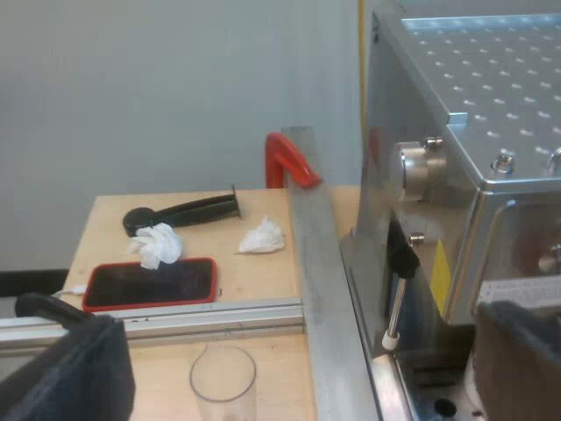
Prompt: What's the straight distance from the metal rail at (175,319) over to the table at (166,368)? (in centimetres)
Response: Estimated: 5.1 centimetres.

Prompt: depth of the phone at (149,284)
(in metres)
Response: Roughly 0.625 metres.

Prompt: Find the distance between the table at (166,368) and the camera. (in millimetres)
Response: The camera is 552 millimetres from the table at (166,368).

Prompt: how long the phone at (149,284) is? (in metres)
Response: About 0.150 metres.

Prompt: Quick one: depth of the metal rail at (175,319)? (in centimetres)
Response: Looks like 56.8 centimetres.

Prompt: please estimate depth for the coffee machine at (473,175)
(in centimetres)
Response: 25.1 centimetres from the camera.

